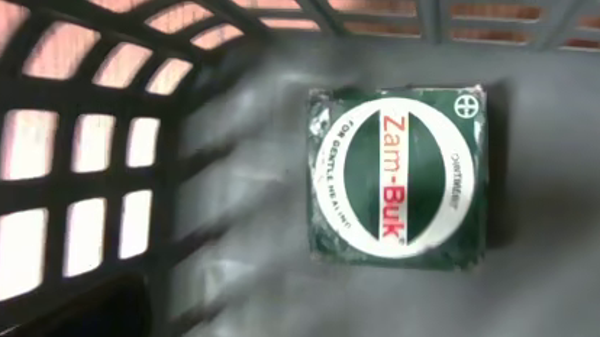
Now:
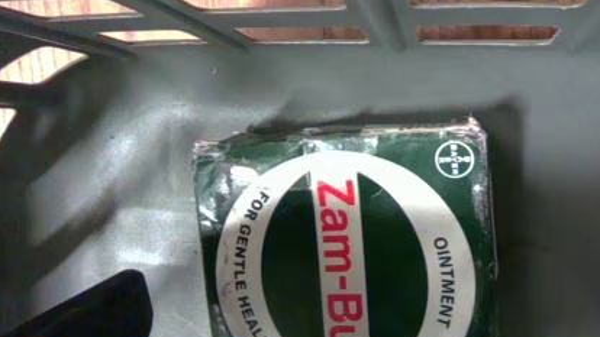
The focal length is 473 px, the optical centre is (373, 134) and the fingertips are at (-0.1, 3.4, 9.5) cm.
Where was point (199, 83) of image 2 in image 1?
[309, 60]
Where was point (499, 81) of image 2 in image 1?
[497, 68]
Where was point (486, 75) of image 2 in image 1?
[489, 64]
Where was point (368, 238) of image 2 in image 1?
[411, 151]
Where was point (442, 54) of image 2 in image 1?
[464, 48]
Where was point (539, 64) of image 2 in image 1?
[525, 56]
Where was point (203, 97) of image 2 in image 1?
[311, 70]
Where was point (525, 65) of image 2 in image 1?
[516, 56]
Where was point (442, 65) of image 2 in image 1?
[463, 55]
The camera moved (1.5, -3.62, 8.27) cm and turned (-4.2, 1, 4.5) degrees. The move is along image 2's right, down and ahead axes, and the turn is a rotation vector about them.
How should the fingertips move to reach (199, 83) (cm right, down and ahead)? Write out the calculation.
Same point in image 1: (309, 60)
Lens distortion: small
Corrected for the turn = (309, 60) rotated by (4.2, -1, -4.5) degrees = (293, 29)
Disparity in x = 293 - 199 = 94 px
Pixels from centre = 293 - 373 = -80 px
Depth = (focal length * move right - pixels from centre * move ahead) / disparity = (473 * 1.5 - (-80) * 8.27) / 94 = (709.5 - (-661.6)) / 94 = 1371.1 / 94 = 14.6 cm
Right of the camera = (x - centre x) * depth / focal length = (199 - 373) * 14.6 / 473 = -5.4 cm
Down from the camera = (y - centre y) * depth / focal length = (83 - 134) * 14.6 / 473 = -1.6 cm
From the fingertips = (right, down, depth) - fingertips = (-5.4, -1.6, 14.6) - (-0.1, 3.4, 9.5) = (-5.3, -5.0, 5.1) cm
Is that point where the fingertips would close? no
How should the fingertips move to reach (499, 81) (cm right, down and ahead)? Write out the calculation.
Same point in image 1: (497, 68)
Lens distortion: small
Corrected for the turn = (497, 68) rotated by (4.2, -1, -4.5) degrees = (483, 23)
Disparity in y = 23 - 81 = -58 px
Pixels from centre = 23 - 134 = -111 px
Depth = (focal length * move down - pixels from centre * move ahead) / disparity = (473 * (-3.62) - (-111) * 8.27) / (-58) = (-1712.26 - (-917.97)) / (-58) = -794.29 / (-58) = 13.7 cm
Right of the camera = (x - centre x) * depth / focal length = (499 - 373) * 13.7 / 473 = 3.6 cm
Down from the camera = (y - centre y) * depth / focal length = (81 - 134) * 13.7 / 473 = -1.5 cm
From the fingertips = (right, down, depth) - fingertips = (3.6, -1.5, 13.7) - (-0.1, 3.4, 9.5) = (3.7, -4.9, 4.2) cm
Is that point where the fingertips would close? no
